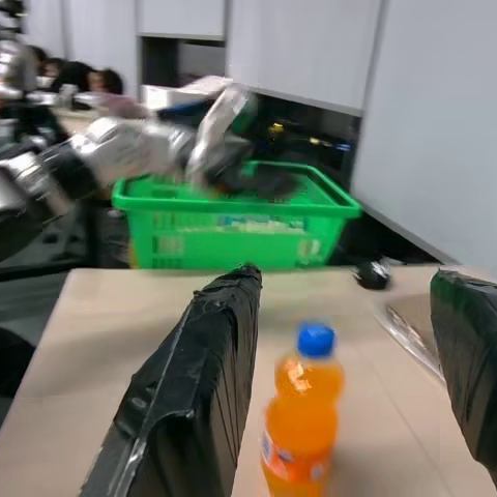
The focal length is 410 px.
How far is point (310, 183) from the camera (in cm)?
90.0
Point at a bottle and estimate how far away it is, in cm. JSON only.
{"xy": [302, 413], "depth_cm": 29.7}
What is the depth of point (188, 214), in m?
0.65
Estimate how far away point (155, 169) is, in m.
0.45
